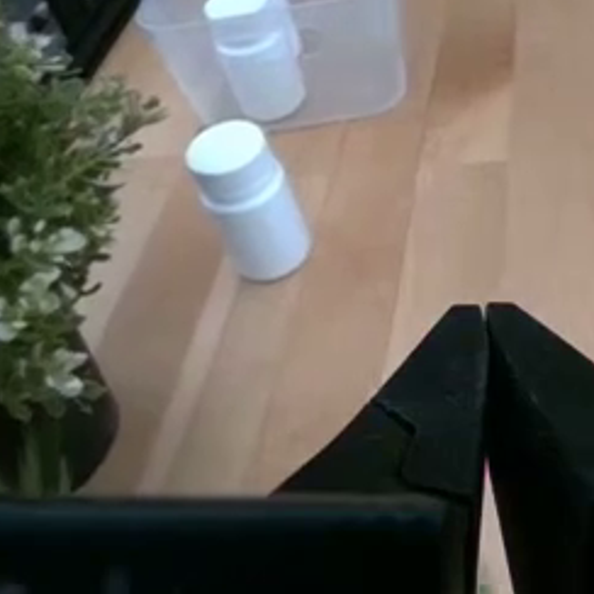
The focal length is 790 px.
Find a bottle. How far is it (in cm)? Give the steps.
Pixel: (232, 159)
Endpoints: (213, 127), (286, 273)
Size in pixels = √((286 − 213)² + (273 − 127)²) = 163 px
Real size ≈ 7.7 cm
Depth = focal length × real size / size in pixels = 790 × 7.7 / 163 = 37.3 cm
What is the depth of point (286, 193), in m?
0.37
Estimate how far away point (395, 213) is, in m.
0.40
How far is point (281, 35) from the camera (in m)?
0.41
